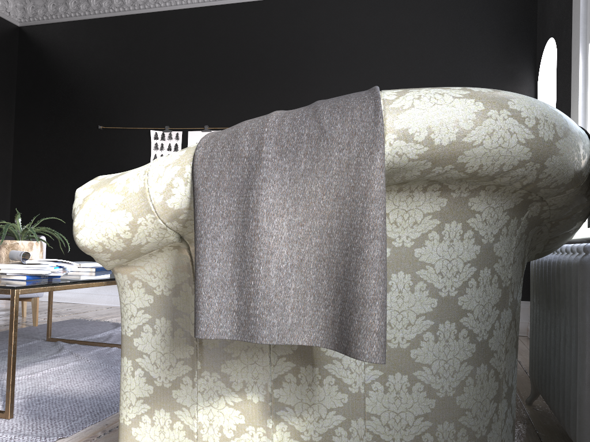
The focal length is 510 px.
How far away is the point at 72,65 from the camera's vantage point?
6.39 m

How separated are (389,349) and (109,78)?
602cm

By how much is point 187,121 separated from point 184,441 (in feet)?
16.6

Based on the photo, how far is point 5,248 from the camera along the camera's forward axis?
9.57ft

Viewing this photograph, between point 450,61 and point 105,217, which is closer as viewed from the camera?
point 105,217

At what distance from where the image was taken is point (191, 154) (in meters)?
1.10

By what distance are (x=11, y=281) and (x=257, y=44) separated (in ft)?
13.6

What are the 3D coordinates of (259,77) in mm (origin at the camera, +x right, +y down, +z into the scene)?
(-395, -1715, 5691)

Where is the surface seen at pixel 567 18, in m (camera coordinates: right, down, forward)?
(1.97, -1.54, 3.70)

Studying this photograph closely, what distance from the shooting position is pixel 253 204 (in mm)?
1016

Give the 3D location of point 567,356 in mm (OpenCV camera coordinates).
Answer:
(997, 460, 1872)

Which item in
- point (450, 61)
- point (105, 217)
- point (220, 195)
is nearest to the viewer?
point (220, 195)

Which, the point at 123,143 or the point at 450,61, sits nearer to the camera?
the point at 450,61

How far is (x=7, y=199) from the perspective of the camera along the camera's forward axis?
257 inches

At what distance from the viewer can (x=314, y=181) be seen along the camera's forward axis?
3.33 feet

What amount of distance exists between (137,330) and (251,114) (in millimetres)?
4624

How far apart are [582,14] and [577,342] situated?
1.96m

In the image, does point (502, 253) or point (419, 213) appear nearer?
point (419, 213)

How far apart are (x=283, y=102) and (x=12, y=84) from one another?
12.0ft

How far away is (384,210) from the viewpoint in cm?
97

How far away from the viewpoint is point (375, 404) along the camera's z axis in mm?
1191

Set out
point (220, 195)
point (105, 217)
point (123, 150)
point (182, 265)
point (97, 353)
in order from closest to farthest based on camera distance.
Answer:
point (220, 195) < point (105, 217) < point (182, 265) < point (97, 353) < point (123, 150)

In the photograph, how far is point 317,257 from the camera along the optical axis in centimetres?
102
